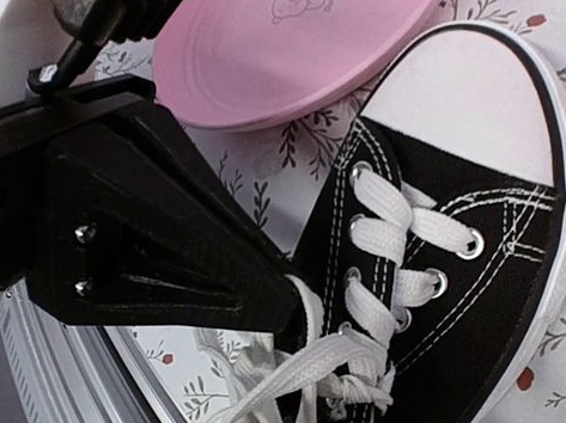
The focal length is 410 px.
In this photo, of the spot at 64,369 and the spot at 116,23, the one closer to the camera is the spot at 116,23.
From the viewpoint of this photo, the spot at 65,292 is 112 millimetres away.
In this image, the depth of the spot at 451,258 is roughly 112 millimetres.
Depth comparison of the spot at 372,212 and the spot at 144,189: the farther is the spot at 372,212.
